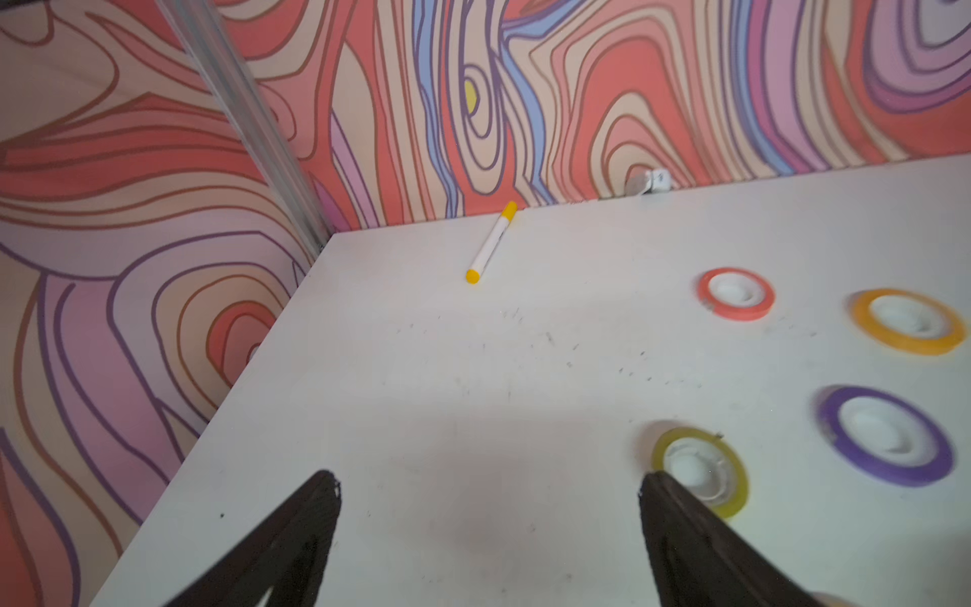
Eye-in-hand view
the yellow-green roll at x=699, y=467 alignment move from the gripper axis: right by 131 mm, then down by 92 mm
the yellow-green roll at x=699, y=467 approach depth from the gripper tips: 80 mm
